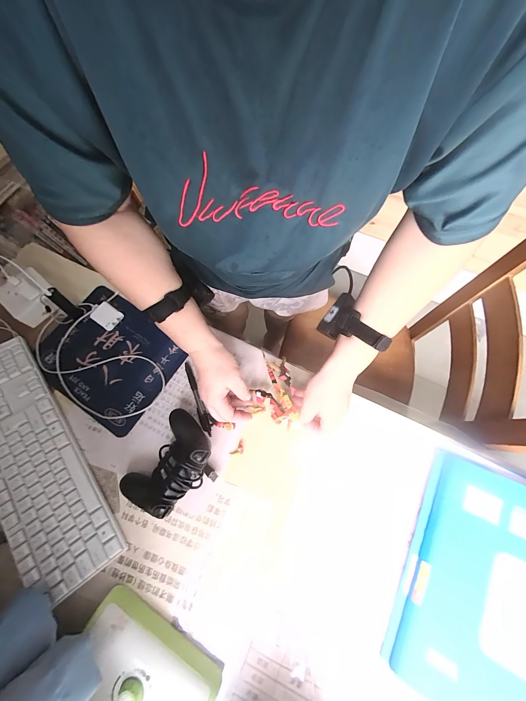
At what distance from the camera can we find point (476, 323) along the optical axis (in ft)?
2.039

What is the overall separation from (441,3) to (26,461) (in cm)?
64.2

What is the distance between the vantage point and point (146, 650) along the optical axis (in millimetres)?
355

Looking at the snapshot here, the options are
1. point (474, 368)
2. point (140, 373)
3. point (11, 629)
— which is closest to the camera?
point (11, 629)

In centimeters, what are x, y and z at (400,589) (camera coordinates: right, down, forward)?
(20.0, 34.7, 39.1)

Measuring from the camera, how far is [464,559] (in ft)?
1.234

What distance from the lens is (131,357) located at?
20.35 inches

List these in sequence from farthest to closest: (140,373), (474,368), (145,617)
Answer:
(474,368)
(140,373)
(145,617)

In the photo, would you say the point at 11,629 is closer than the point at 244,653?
Yes

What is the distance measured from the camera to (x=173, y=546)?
0.416 meters

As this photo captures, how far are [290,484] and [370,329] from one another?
298mm

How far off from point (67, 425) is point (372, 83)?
1.893ft

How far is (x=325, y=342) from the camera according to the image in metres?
0.865

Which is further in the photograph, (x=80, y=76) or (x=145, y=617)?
(x=145, y=617)

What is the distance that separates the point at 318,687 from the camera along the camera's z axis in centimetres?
36.7

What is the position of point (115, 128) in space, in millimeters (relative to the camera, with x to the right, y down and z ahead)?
(-107, -161, 195)

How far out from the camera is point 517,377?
18.84 inches

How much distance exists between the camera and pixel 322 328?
40.8 centimetres

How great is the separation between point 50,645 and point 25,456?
0.247 m

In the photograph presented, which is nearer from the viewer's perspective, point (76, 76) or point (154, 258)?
point (76, 76)

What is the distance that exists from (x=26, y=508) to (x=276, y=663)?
16.67 inches

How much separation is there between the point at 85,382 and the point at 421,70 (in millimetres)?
590

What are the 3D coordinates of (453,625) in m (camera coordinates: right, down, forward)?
(0.254, 0.367, 0.359)
